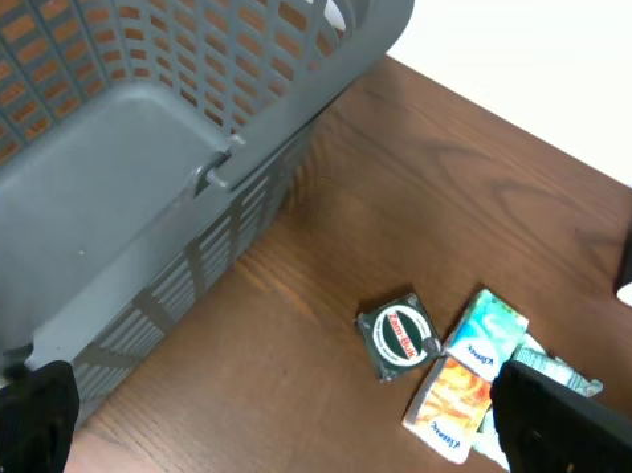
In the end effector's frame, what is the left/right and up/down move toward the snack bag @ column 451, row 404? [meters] Right: 0.149 m; down: 0.226 m
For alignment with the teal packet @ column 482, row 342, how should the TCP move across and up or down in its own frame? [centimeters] Right: 18.7 cm; down: 19.2 cm
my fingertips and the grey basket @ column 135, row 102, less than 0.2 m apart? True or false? False
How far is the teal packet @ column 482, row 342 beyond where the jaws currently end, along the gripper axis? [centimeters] 24.3 cm
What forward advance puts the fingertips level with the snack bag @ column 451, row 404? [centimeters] 20.1 cm
